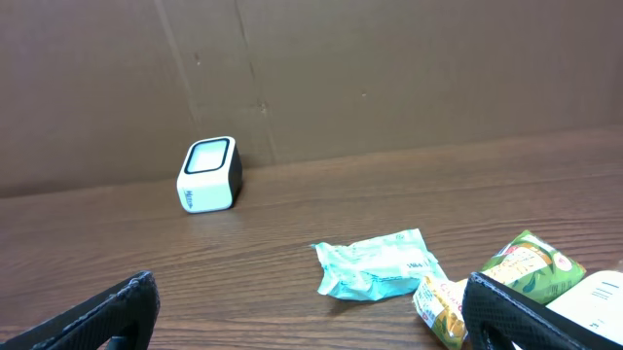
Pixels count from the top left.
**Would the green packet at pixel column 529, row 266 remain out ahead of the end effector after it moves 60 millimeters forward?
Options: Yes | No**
Yes

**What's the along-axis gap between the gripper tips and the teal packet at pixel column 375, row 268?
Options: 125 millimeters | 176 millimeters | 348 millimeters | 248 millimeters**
176 millimeters

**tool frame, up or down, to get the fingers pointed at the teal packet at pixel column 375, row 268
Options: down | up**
down

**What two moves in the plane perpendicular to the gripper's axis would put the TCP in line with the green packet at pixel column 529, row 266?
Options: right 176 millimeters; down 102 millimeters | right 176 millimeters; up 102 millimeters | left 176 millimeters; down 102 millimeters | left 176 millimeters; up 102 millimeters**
right 176 millimeters; down 102 millimeters

